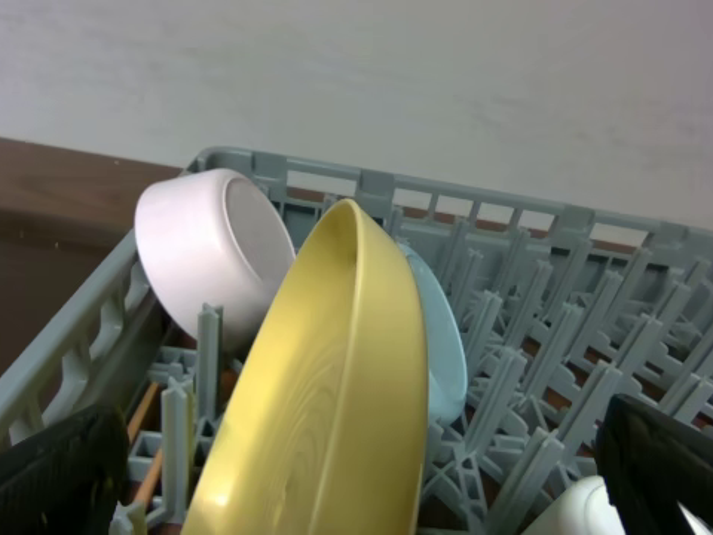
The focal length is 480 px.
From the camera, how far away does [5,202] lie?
0.459m

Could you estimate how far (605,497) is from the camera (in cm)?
9.0

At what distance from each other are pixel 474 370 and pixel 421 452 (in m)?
0.267

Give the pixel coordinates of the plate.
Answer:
[329,401]

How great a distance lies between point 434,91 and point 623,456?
0.528 meters

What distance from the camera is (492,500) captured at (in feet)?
0.896

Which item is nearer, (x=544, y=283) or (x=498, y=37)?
(x=544, y=283)

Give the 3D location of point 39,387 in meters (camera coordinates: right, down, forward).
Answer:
(-0.121, 0.046, 0.182)

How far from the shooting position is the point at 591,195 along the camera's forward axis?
61.4cm

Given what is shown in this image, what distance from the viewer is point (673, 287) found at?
0.414m

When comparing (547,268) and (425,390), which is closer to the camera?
(425,390)

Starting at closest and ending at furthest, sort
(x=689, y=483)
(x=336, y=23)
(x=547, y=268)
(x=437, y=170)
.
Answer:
(x=689, y=483)
(x=547, y=268)
(x=336, y=23)
(x=437, y=170)

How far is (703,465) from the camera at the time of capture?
0.069m

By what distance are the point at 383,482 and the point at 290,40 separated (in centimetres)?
54.4

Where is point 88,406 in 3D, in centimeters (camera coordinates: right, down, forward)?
(-12.5, 6.5, 22.3)

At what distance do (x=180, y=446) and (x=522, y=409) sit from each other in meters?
0.227

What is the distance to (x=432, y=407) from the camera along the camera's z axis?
224mm

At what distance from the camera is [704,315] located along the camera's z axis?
1.491ft
